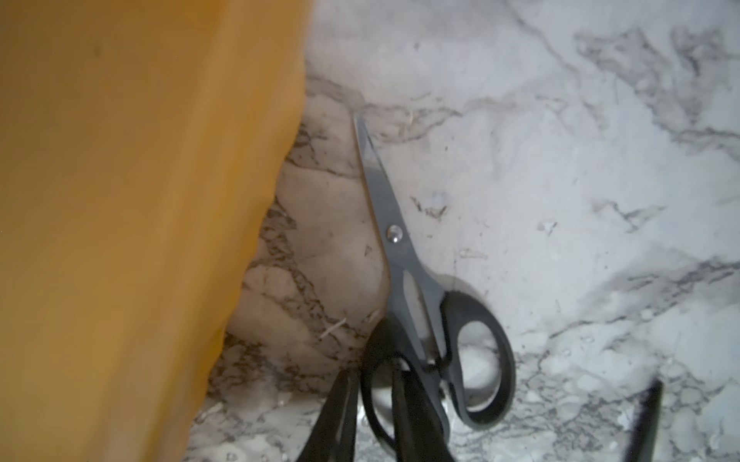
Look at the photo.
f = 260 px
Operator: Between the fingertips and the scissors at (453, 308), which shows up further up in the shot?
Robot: The scissors at (453, 308)
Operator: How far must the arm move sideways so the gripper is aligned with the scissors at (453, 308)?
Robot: Right 3.0 cm
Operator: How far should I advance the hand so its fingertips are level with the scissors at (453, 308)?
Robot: 1.3 cm
